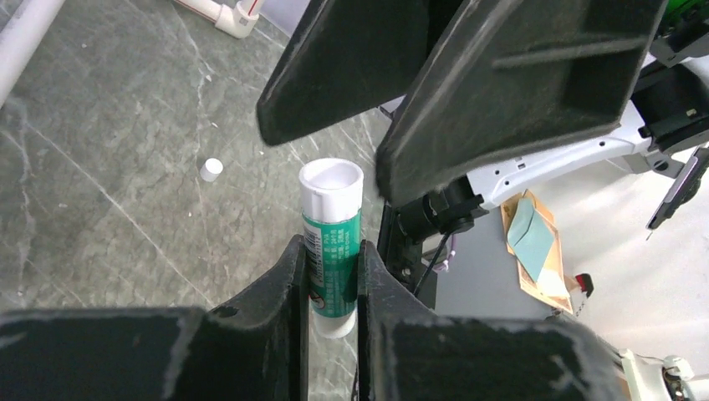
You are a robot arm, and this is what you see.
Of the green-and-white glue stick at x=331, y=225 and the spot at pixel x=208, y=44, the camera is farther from the spot at pixel x=208, y=44.
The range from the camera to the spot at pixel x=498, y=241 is 78.7 centimetres.
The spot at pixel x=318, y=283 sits 12.3 centimetres from the camera.
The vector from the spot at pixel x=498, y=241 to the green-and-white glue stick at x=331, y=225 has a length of 75.5 centimetres.
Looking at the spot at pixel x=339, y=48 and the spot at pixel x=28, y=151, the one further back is the spot at pixel x=28, y=151.
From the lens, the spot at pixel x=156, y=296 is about 33.5 centimetres away.
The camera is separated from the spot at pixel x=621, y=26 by 9.2 centimetres.
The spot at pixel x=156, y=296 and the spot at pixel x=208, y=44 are 35.4 centimetres apart.
